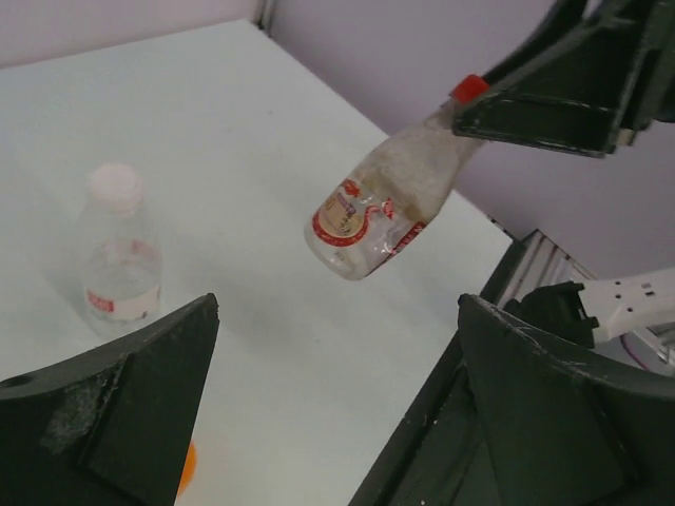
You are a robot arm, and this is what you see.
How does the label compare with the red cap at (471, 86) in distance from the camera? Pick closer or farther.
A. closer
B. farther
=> B. farther
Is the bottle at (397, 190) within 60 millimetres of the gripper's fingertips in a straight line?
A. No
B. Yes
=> A. No
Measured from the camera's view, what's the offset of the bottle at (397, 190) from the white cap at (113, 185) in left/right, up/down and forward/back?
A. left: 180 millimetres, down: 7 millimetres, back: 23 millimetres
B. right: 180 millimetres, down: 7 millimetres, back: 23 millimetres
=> B. right: 180 millimetres, down: 7 millimetres, back: 23 millimetres
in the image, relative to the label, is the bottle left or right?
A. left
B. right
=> B. right
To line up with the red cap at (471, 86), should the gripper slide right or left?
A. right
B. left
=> A. right
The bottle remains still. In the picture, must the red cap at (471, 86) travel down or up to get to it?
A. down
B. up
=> A. down
